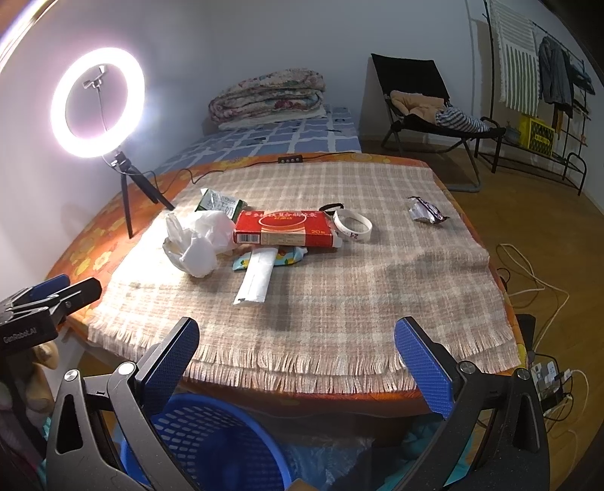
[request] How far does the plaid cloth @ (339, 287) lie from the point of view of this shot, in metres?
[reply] Around 0.283 m.
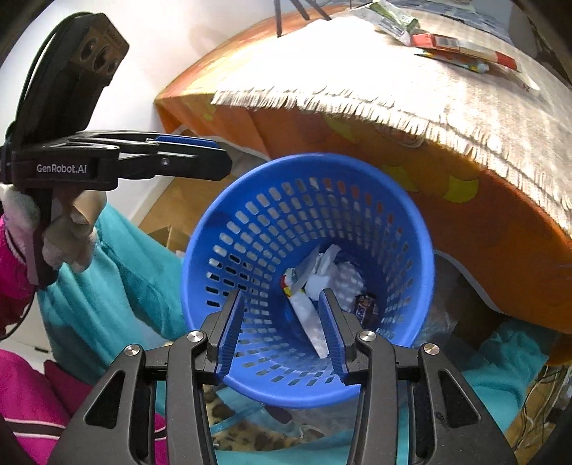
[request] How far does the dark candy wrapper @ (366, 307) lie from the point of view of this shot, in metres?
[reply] Around 0.351 m.
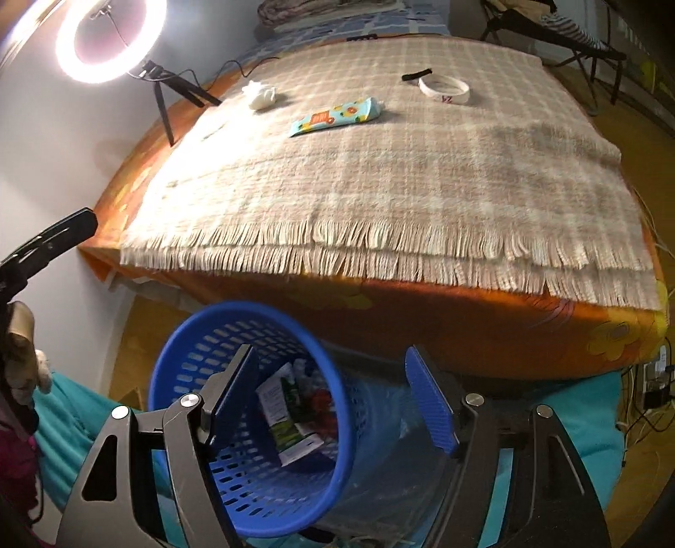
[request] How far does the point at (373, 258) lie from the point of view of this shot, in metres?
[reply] Around 0.170 m.
